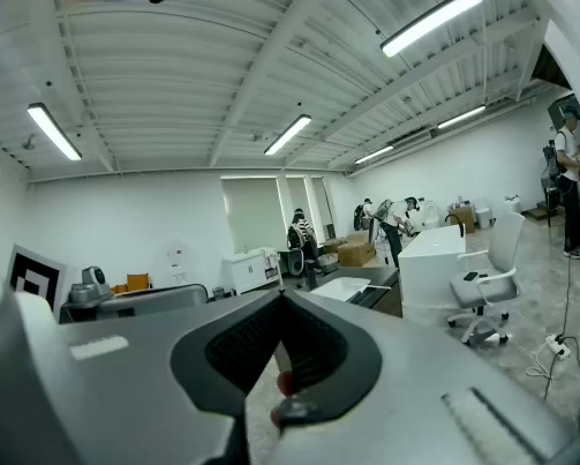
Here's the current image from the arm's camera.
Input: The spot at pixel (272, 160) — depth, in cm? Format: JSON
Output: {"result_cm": 396.0}
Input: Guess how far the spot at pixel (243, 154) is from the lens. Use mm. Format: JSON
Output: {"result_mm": 3337}
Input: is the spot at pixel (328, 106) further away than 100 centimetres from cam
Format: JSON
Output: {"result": true}
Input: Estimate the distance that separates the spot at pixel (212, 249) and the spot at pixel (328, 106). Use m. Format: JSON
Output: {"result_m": 3.290}
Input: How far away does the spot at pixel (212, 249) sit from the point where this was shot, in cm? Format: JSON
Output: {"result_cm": 326.1}
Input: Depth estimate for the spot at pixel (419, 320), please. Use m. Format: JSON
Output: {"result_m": 1.430}
